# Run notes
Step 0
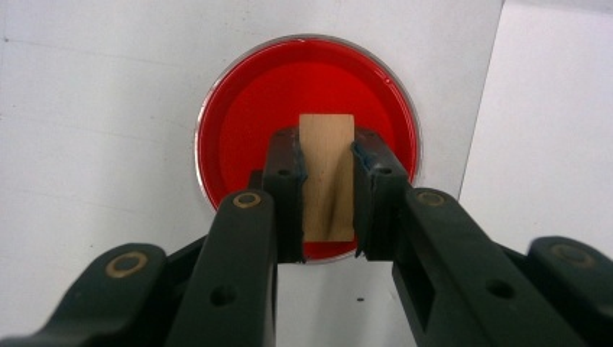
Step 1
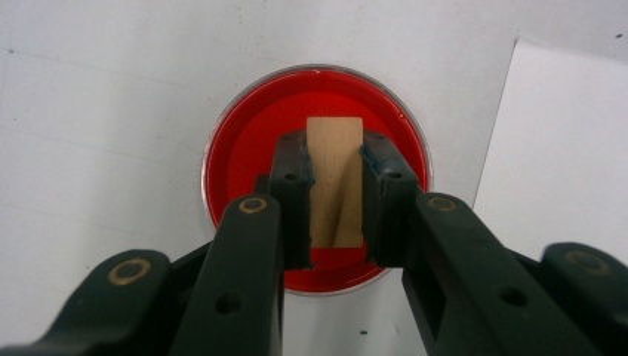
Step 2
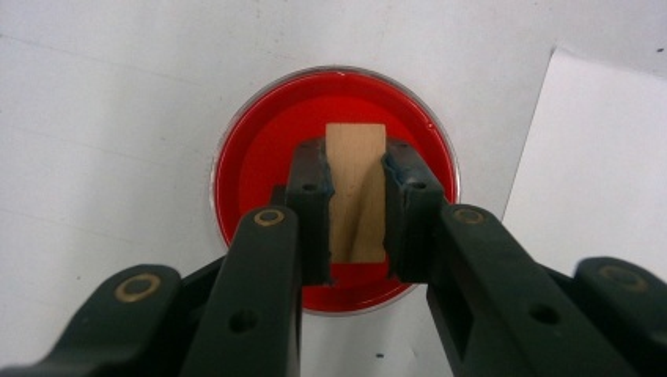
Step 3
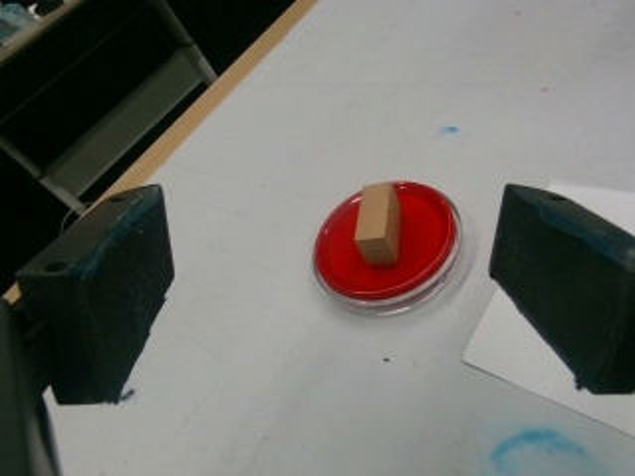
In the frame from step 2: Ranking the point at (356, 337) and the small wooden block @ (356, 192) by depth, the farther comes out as the point at (356, 337).
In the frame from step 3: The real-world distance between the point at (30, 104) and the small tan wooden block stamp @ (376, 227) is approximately 164 centimeters.
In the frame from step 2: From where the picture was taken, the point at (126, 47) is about 12 centimeters away.
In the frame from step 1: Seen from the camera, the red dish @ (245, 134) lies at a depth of 11 centimeters.
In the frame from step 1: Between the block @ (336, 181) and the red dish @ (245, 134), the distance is 4 centimeters.
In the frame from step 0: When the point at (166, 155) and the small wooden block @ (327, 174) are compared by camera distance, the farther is the point at (166, 155).
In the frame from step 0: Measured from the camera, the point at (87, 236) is 13 centimeters away.
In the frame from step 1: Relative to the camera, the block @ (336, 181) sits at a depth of 9 centimeters.
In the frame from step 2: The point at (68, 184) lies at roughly 12 centimeters from the camera.
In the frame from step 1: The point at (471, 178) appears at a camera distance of 12 centimeters.
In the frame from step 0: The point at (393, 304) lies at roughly 12 centimeters from the camera.
